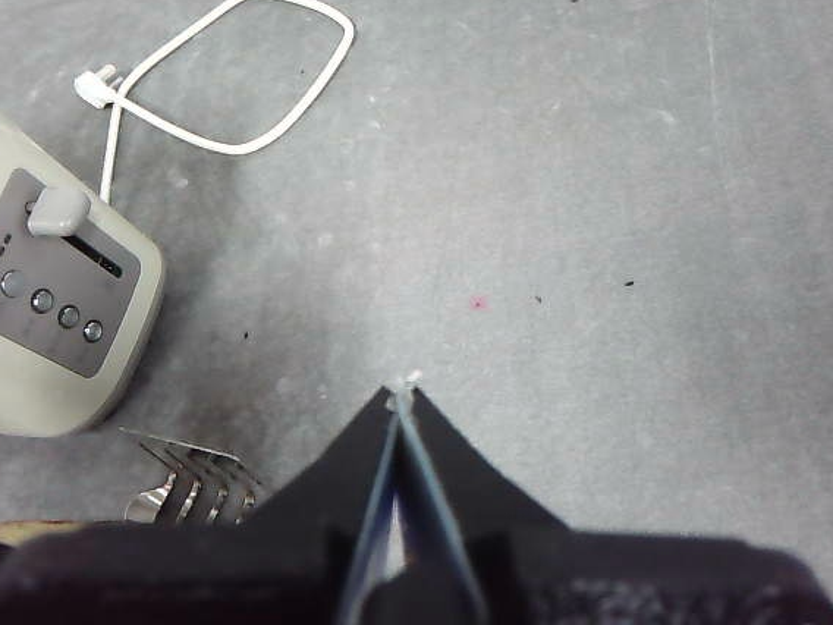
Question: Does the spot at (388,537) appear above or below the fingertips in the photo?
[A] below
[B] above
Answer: [A] below

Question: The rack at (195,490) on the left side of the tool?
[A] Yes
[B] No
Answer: [A] Yes

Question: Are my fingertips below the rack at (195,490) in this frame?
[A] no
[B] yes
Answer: [A] no

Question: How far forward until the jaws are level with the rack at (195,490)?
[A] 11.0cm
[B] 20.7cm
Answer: [B] 20.7cm

